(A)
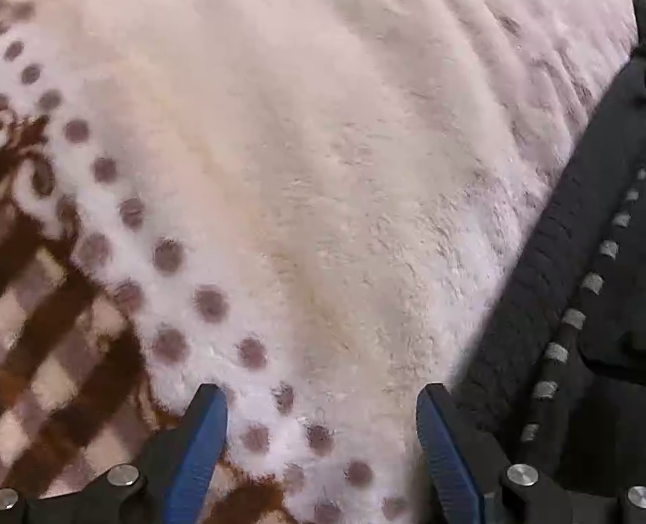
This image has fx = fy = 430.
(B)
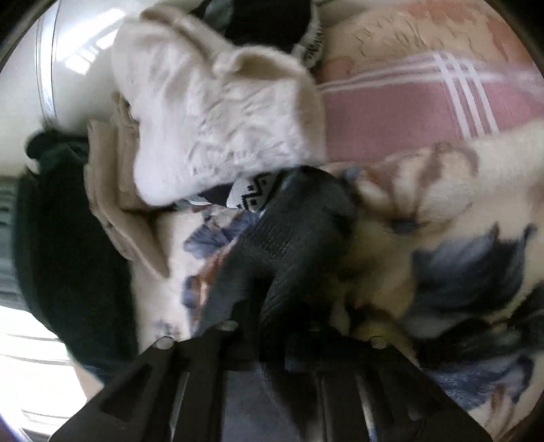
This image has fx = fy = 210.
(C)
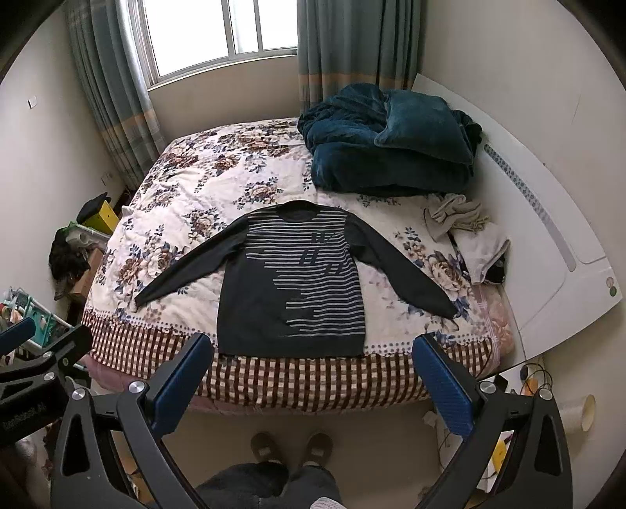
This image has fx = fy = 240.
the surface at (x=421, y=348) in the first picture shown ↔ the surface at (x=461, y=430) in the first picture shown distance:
7 cm
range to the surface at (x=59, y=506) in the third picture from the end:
6 cm
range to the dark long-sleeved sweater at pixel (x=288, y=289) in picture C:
75 cm
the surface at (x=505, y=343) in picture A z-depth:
18 cm
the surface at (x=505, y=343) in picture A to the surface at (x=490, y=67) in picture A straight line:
14 cm
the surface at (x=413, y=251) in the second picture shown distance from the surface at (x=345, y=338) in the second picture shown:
6 cm
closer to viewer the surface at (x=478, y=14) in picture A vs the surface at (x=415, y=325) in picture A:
the surface at (x=415, y=325) in picture A
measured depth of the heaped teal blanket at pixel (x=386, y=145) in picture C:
81 cm
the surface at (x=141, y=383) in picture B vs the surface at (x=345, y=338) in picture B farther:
the surface at (x=345, y=338) in picture B
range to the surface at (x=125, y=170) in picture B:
22 cm
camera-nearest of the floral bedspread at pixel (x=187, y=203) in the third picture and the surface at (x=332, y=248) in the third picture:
the surface at (x=332, y=248) in the third picture
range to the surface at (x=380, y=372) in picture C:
59 cm
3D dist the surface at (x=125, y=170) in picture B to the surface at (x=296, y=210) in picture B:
25 cm
